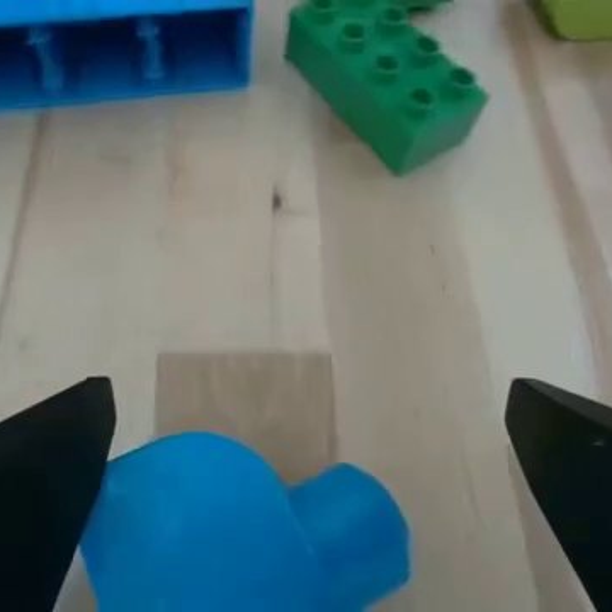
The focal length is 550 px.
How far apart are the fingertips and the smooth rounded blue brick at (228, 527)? roughly 1.1 inches
